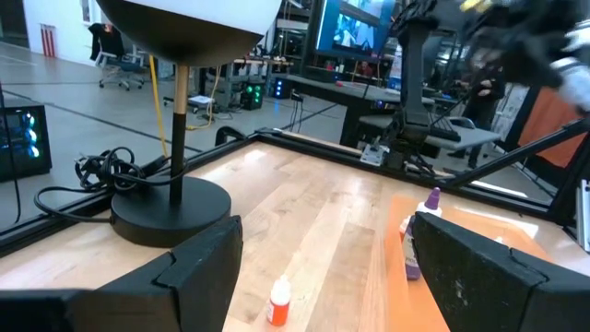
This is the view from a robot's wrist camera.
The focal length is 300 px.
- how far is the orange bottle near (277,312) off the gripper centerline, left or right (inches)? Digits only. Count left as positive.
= 1.1
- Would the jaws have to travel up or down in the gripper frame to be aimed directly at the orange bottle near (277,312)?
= down
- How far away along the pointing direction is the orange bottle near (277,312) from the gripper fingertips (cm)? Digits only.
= 11.6
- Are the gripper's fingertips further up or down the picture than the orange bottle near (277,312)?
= up
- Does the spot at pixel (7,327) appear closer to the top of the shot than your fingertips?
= no
